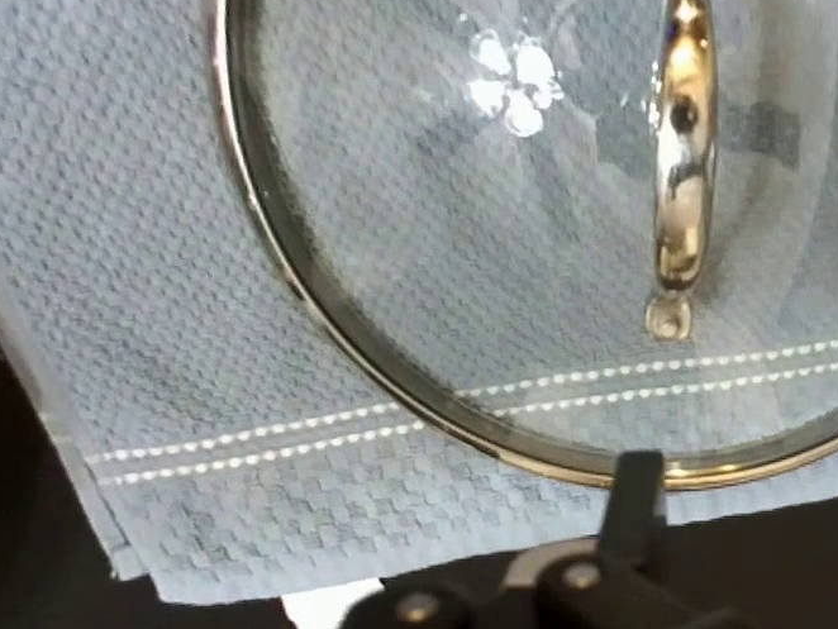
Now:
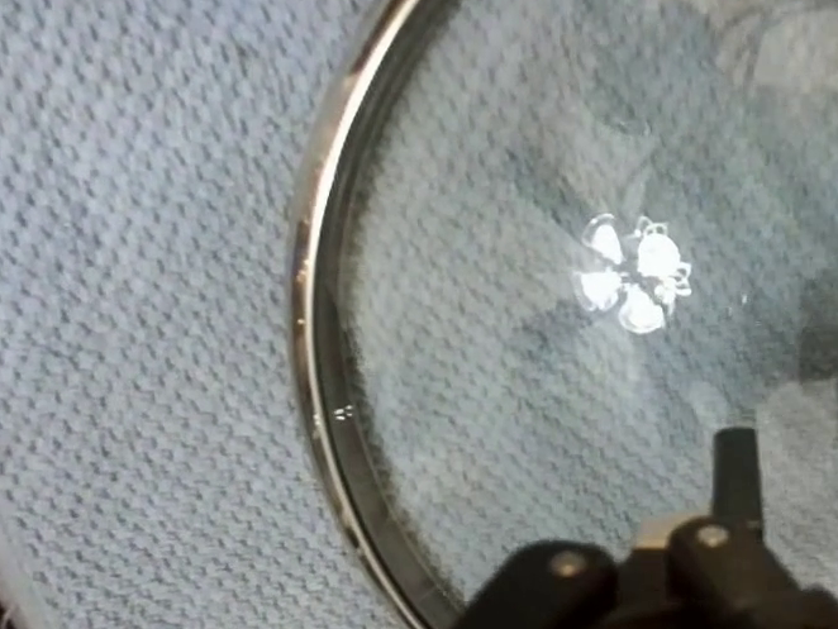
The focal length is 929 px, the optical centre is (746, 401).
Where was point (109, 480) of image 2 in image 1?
[65, 197]
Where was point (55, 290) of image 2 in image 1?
[12, 30]
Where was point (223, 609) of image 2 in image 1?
[166, 314]
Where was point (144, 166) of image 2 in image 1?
out of view
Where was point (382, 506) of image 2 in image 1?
[292, 224]
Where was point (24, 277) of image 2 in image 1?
out of view
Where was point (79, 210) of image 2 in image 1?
out of view
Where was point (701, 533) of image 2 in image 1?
on the gripper
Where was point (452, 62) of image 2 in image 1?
out of view
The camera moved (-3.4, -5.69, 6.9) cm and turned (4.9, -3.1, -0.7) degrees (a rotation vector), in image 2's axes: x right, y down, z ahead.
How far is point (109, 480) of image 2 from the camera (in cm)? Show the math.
In image 1: (65, 197)
Lens distortion: small
With the camera's turn undone = (65, 197) rotated by (-4.9, 3.1, 0.7) degrees = (151, 277)
Parallax in y = 277 − 480 = -203 px
Pixels from centre = 277 − 401 = -124 px
Depth = (focal length × move down − pixels from centre × move ahead) / parallax = (929 × (-5.69) − (-124) × 6.9) / (-203) = (-5286.01 − (-855.6)) / (-203) = -4430.41 / (-203) = 21.8 cm
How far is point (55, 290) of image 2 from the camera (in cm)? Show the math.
In image 1: (12, 30)
Lens distortion: small
With the camera's turn undone = (12, 30) rotated by (-4.9, 3.1, 0.7) degrees = (114, 124)
Parallax in y = 124 − 290 = -166 px
Pixels from centre = 124 − 401 = -277 px
Depth = (focal length × move down − pixels from centre × move ahead) / parallax = (929 × (-5.69) − (-277) × 6.9) / (-166) = (-5286.01 − (-1911.3)) / (-166) = -3374.71 / (-166) = 20.3 cm
